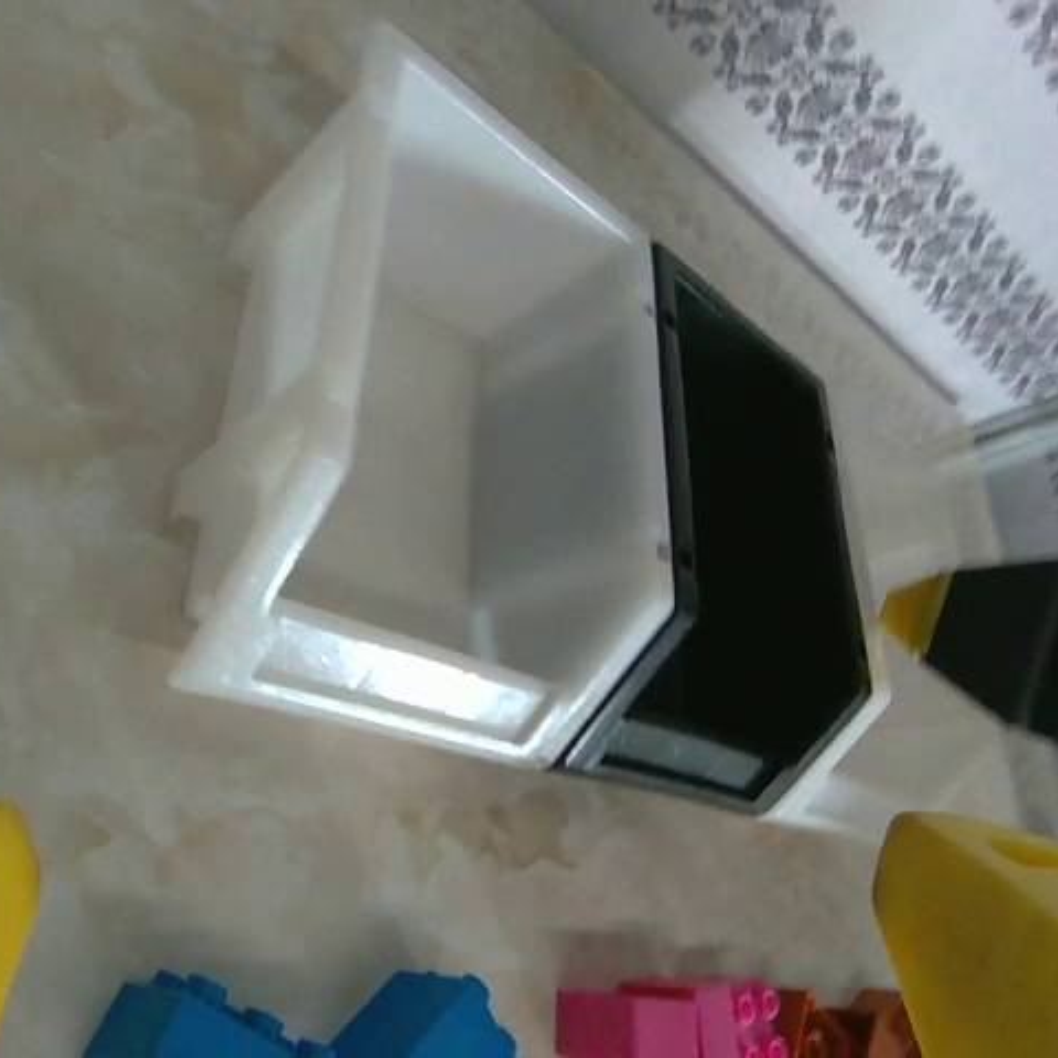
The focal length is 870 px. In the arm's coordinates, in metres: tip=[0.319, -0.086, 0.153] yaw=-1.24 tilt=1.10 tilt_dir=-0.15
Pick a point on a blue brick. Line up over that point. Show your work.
Blue brick: at (426, 1015)
Going straight down, the gripper lands at: (20, 898)
Offset right in the image ≈ 0.094 m
Offset up in the image ≈ -0.023 m
Image right, in the arm's axes = (cos(yaw), sin(yaw)) = (cos(-1.24), sin(-1.24)) = (0.325, -0.946)
Image up, in the arm's axes = (-sin(yaw), cos(yaw)) = (0.946, 0.325)
Move = offset right × image right + offset up × image up = 0.094 × (0.325, -0.946) + (-0.023) × (0.946, 0.325) = (0.009, -0.096) m
Goal = tip + move = (0.319, -0.086) + (0.009, -0.096) = (0.328, -0.182) m
Length of the move = √(0.009² + (-0.096)²) = 0.096 m
Lined up before the move (within 0.02 m)? 0.096 ≥ 0.02, so no
